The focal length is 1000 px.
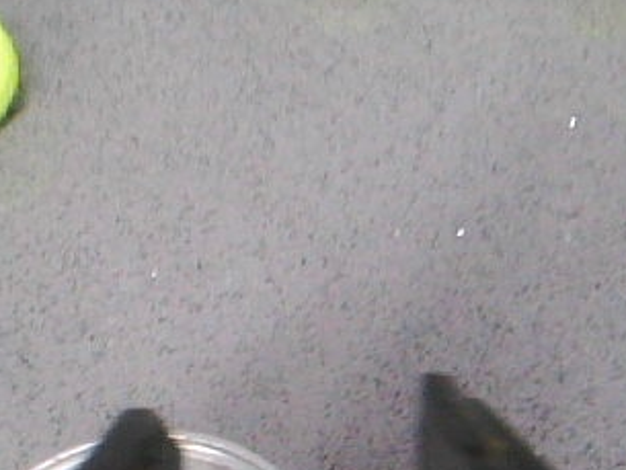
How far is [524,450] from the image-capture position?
10.2 centimetres

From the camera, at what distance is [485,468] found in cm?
9.7

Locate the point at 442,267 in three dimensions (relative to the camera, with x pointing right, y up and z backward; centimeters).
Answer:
(5.5, -1.4, -43.0)

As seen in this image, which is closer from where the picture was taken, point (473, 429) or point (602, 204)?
point (473, 429)

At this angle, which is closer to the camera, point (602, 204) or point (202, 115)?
point (602, 204)

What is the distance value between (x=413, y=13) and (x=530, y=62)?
6.4 centimetres

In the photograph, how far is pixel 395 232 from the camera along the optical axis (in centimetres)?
44.1

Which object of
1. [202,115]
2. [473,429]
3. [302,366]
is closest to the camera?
[473,429]

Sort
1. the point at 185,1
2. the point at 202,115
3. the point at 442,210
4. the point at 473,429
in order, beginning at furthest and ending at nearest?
the point at 185,1 → the point at 202,115 → the point at 442,210 → the point at 473,429

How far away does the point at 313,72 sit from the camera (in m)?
0.49

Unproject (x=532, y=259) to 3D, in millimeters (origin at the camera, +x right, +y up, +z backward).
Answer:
(93, -10, -427)

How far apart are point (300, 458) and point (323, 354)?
0.04 meters

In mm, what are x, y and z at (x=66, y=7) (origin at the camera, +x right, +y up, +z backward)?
(-129, 119, -527)

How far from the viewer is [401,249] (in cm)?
43.7

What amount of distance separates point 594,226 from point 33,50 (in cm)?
29.1

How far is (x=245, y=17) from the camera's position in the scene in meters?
0.51

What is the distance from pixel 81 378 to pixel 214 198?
0.331 ft

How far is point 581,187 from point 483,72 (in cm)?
7.5

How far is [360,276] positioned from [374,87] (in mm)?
100

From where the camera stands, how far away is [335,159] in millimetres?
463

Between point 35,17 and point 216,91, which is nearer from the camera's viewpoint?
point 216,91

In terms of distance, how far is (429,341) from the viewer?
41.5 centimetres

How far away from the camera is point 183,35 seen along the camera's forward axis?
0.51m
